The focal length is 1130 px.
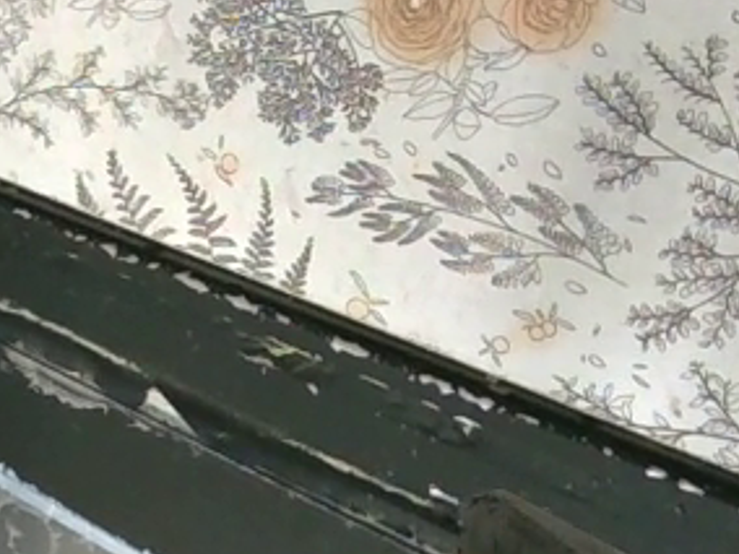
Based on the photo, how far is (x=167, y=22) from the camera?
1.392ft

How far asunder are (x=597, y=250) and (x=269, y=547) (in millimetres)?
166

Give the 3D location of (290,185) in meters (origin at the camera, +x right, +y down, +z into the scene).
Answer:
(-0.030, -0.032, 0.409)

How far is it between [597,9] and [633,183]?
0.171 feet

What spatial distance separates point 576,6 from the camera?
1.175 ft

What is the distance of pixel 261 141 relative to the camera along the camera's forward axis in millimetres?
412

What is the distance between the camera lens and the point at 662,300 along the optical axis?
0.356 metres

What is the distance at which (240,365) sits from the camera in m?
0.427

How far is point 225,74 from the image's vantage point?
416 millimetres

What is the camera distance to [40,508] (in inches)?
19.16

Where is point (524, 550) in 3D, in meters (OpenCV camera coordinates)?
(0.017, 0.031, 0.129)

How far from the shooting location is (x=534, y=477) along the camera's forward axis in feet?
1.246

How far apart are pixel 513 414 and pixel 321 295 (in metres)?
0.079

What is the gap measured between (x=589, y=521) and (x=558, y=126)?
125mm

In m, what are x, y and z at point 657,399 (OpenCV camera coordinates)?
(0.084, 0.038, 0.360)

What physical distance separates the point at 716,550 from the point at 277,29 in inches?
8.73

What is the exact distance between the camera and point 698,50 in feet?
1.131
